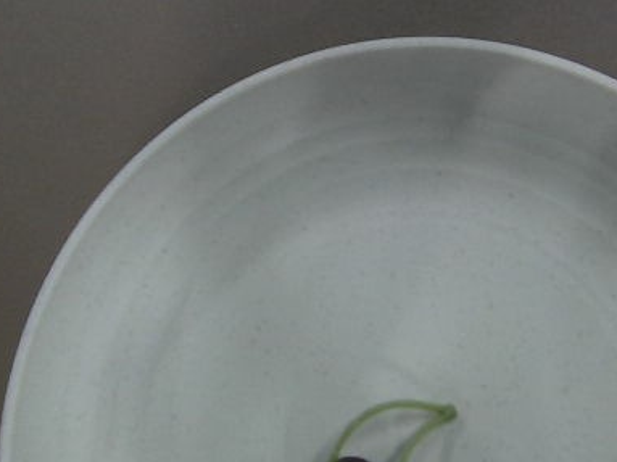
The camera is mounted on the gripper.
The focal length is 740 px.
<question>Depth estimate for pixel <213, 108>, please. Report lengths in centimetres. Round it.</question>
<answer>20 cm.</answer>
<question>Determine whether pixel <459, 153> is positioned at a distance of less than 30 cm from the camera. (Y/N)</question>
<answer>Y.</answer>
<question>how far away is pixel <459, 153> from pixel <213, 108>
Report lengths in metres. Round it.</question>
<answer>0.07 m.</answer>
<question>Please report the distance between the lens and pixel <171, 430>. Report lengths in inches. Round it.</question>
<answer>8 in.</answer>
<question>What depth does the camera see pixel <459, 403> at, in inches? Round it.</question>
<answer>7 in.</answer>
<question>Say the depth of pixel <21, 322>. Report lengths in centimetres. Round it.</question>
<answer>23 cm.</answer>
